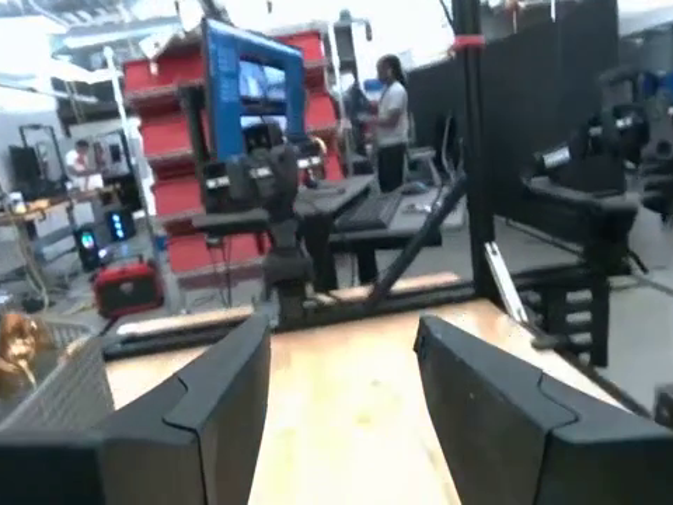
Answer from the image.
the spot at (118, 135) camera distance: 4.23 m
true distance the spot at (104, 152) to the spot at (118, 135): 0.21 m
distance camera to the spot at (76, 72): 4.01 m
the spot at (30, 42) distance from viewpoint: 3.85 m
